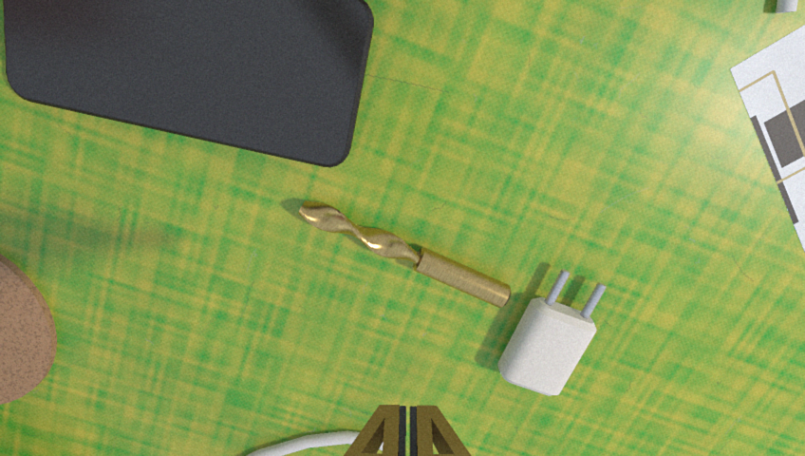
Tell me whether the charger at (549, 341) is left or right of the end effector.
Confirmed: right.
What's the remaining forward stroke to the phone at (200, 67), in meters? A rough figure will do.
0.11 m from the fingertips.
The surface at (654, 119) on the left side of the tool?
nope
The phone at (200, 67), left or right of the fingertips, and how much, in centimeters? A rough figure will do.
I'd say 9 cm to the left.
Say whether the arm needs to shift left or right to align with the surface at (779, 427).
Right!
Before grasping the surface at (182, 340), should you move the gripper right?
nope
